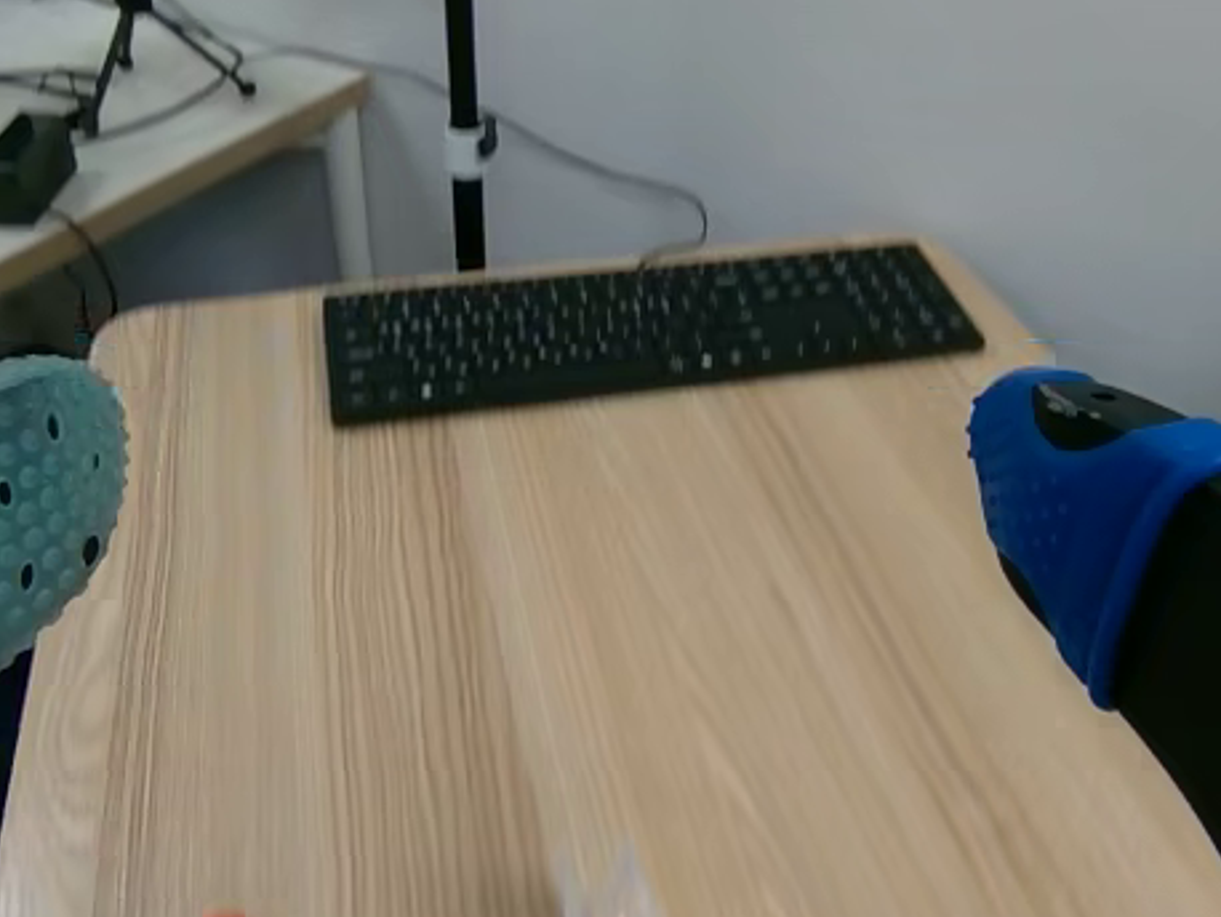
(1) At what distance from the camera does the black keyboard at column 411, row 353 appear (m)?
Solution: 0.617 m
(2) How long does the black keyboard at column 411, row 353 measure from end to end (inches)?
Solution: 15.9 in
